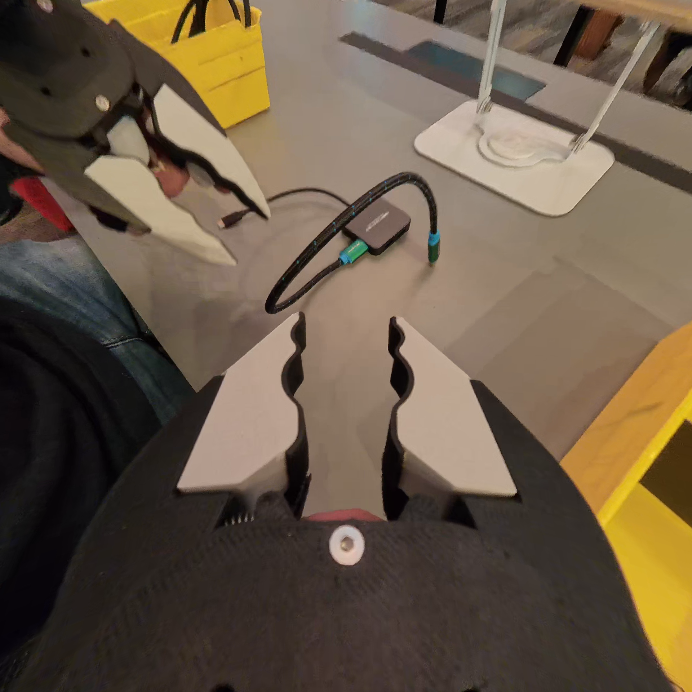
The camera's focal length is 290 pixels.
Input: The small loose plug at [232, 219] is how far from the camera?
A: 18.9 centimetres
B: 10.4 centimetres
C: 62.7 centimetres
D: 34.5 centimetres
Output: D
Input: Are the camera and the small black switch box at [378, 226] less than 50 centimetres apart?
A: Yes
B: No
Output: A
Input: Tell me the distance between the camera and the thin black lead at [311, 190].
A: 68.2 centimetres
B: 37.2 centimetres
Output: B
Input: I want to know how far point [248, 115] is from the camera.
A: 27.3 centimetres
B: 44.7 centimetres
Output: B
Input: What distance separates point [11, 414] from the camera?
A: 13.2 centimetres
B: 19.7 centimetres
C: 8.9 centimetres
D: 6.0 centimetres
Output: B
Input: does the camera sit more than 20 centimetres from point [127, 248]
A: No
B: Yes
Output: B
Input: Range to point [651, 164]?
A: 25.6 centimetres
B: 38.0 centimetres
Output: B
